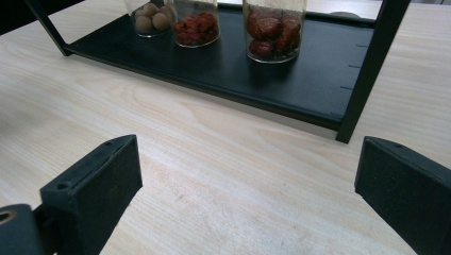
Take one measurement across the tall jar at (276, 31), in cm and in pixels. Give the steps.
Real size ≈ 5.9 cm
Endpoints: (245, 31), (301, 31)
Apparent size = 301 - 245 = 56 px
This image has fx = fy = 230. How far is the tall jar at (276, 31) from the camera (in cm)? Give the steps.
Depth = focal length · real size / apparent size = 230 · 5.9 / 56 = 24.2 cm
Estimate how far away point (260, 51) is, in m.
0.252
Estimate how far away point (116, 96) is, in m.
0.260
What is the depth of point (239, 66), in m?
0.260
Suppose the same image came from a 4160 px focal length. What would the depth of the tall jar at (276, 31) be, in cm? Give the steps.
Depth = focal length · real size / apparent size = 4160 · 5.9 / 56 = 438.3 cm
